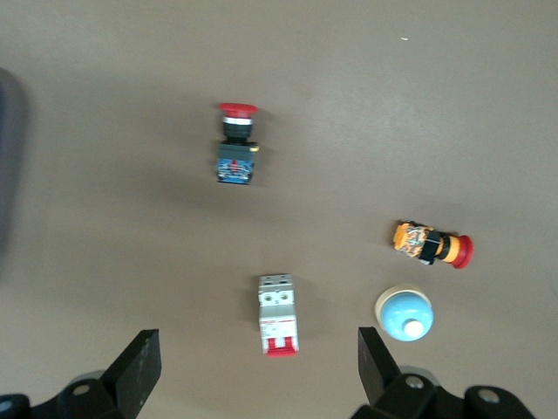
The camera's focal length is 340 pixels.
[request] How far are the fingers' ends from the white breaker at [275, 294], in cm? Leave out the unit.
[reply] 20.0
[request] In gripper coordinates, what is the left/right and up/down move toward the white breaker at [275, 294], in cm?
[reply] 0.7 right; 5.2 down
